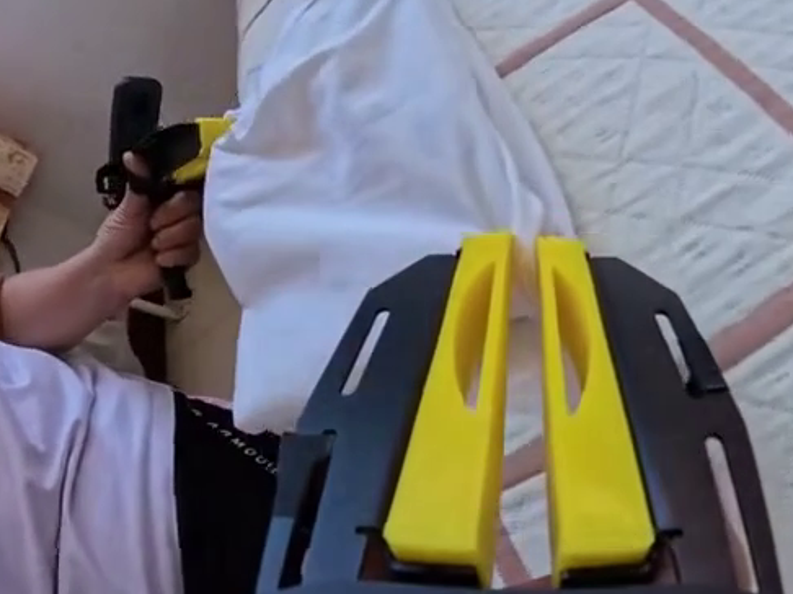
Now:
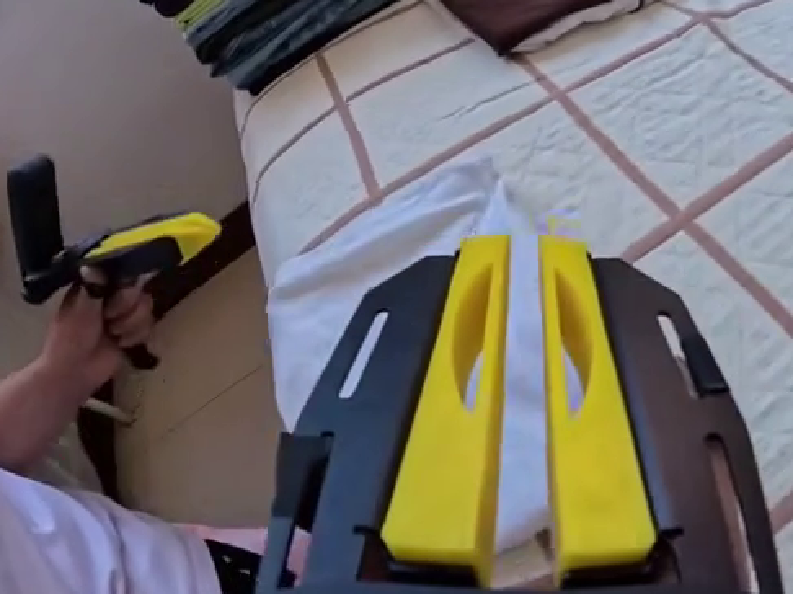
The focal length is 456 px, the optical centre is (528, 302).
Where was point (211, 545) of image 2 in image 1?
[180, 398]
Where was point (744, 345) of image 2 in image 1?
[695, 117]
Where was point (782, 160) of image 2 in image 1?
out of view
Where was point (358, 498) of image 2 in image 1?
on the gripper
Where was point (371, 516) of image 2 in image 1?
on the gripper
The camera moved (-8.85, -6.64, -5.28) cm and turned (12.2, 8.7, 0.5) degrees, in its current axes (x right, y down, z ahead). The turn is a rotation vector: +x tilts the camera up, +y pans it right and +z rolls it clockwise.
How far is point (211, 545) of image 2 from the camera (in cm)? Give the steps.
Match in image 1: (180, 398)
Lens distortion: too large to triangulate
Depth by eye: about 34.2 cm
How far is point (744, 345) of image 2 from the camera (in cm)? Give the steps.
Match in image 1: (695, 117)
Lens distortion: too large to triangulate
Depth by eye: about 26.0 cm
